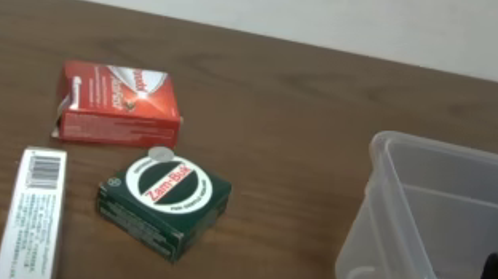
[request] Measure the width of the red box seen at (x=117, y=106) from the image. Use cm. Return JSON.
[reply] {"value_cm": 8.7}
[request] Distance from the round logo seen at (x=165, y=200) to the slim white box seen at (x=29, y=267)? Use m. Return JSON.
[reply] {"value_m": 0.107}
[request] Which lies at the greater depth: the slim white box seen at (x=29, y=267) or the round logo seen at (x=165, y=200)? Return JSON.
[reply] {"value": "round logo"}
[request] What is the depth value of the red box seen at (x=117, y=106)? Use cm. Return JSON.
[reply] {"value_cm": 38.1}
